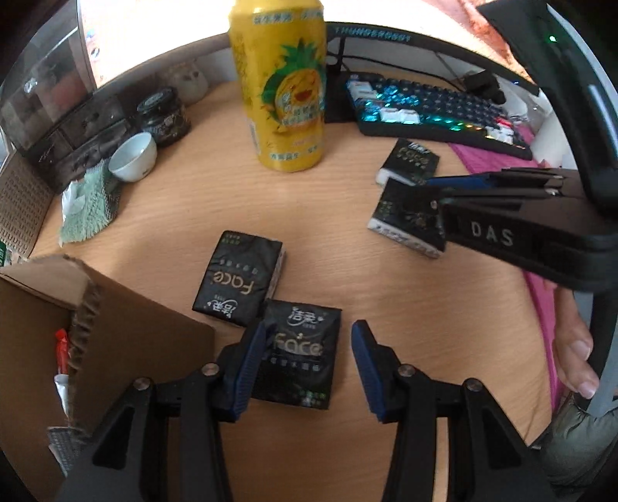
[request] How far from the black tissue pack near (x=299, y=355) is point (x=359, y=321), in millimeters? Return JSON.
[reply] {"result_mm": 38}
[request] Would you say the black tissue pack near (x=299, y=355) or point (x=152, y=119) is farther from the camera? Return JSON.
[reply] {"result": "point (x=152, y=119)"}
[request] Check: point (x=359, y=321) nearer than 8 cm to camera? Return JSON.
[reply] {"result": false}
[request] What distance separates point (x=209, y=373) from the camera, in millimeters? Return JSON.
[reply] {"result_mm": 73}
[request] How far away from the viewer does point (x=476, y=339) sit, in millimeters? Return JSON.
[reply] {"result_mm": 139}
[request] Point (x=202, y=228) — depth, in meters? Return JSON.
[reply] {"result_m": 0.177}
